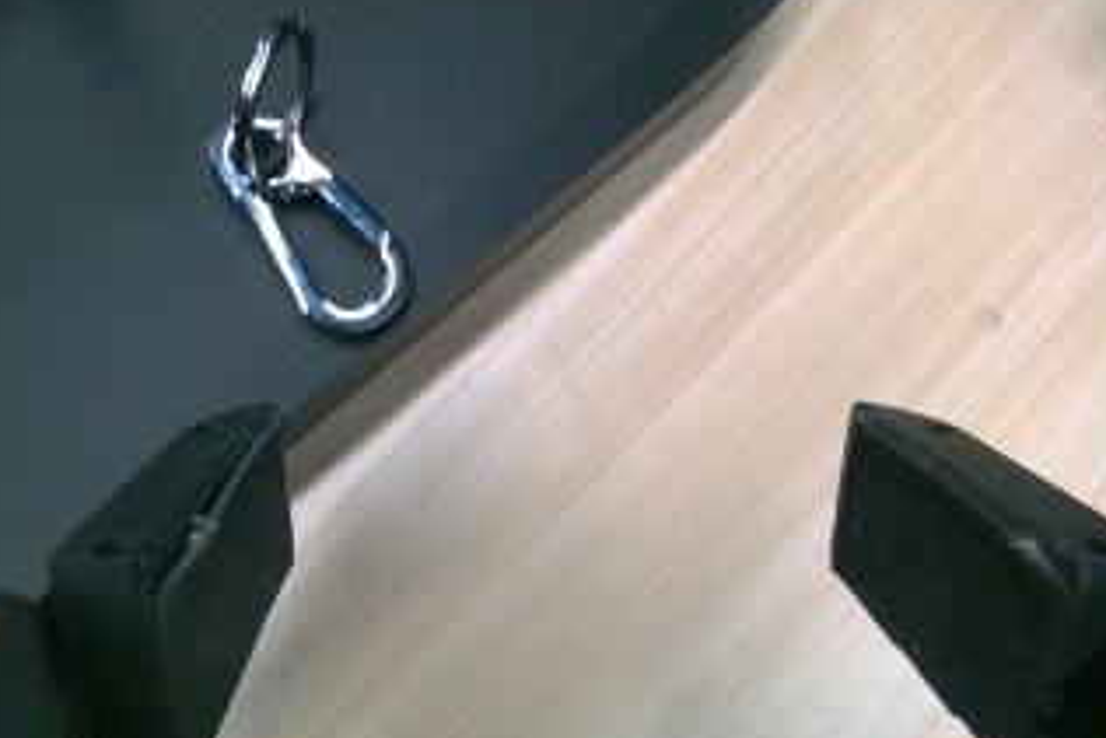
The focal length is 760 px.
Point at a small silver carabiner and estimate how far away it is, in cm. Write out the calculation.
Pixel: (302, 180)
Endpoints: (248, 69), (361, 332)
Span in pixels = √((361 - 248)² + (332 - 69)²) = 286 px
Physical span ≈ 6.0 cm
Distance from the camera = focal length × physical span / span in pixels = 760 × 6.0 / 286 = 15.9 cm
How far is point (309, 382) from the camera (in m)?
0.146
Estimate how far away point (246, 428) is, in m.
0.088
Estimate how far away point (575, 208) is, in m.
0.162
